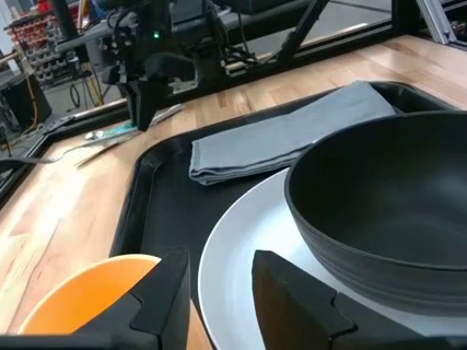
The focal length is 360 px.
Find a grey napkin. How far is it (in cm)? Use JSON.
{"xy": [257, 148], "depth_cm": 41.9}
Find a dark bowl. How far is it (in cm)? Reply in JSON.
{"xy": [410, 187], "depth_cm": 26.2}
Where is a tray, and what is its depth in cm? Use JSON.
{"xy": [175, 208], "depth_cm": 38.7}
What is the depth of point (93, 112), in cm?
78.7
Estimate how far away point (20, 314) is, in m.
0.322
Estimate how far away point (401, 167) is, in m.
0.262
